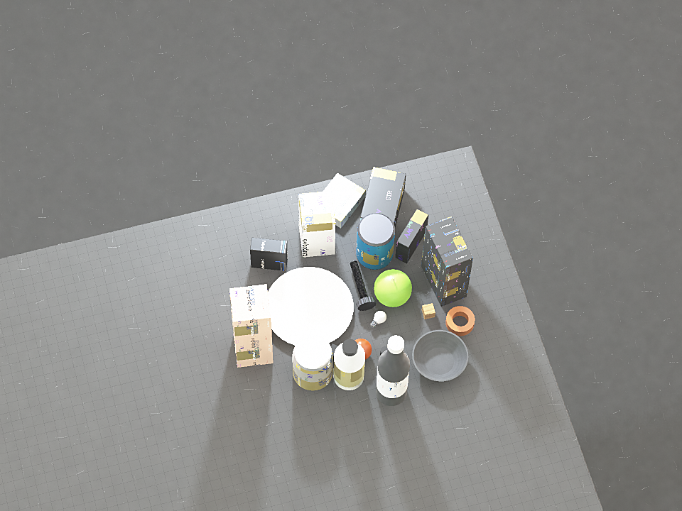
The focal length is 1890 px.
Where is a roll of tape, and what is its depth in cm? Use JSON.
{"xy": [462, 313], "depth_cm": 372.6}
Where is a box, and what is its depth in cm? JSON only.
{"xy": [317, 223], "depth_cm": 367.1}
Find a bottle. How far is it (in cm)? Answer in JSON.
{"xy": [393, 373], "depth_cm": 351.8}
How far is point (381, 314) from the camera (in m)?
3.710
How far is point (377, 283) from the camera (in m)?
3.707
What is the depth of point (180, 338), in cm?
370.8
